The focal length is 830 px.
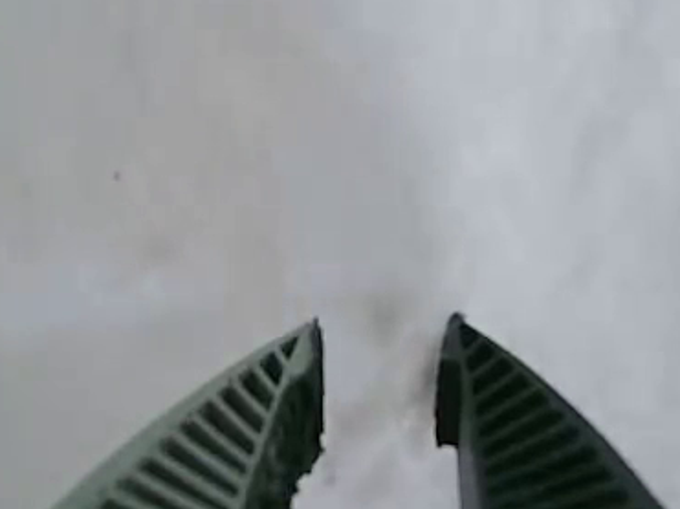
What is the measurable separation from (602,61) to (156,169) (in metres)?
0.066

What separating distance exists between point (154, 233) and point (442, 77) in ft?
0.159

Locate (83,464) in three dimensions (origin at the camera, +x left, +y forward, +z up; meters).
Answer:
(0.041, 0.138, -0.034)

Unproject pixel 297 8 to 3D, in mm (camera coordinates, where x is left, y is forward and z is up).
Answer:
(6, 115, 35)

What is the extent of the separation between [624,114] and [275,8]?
2.02 inches

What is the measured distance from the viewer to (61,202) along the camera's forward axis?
125 mm

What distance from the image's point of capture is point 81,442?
0.137 m

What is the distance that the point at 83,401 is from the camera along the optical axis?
13.4 centimetres

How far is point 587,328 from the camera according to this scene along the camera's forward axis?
0.415 ft

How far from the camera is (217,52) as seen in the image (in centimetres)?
11.7

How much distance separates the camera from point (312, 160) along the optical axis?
4.78 inches

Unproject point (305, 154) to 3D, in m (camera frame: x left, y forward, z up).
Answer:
(0.005, 0.121, 0.015)

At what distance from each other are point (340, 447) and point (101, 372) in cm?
3.9

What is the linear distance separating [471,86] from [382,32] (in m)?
0.015

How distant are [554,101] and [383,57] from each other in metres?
0.025

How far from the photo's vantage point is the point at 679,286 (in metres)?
0.124

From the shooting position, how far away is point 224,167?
0.401ft

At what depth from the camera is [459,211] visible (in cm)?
12.2
